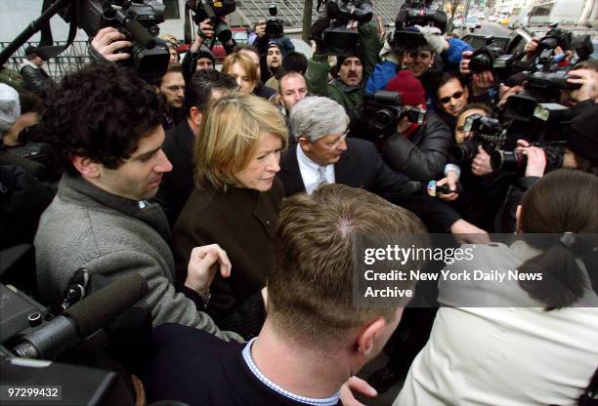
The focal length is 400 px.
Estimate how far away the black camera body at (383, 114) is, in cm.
264.6
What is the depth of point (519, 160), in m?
2.105
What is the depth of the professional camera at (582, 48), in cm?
382.6
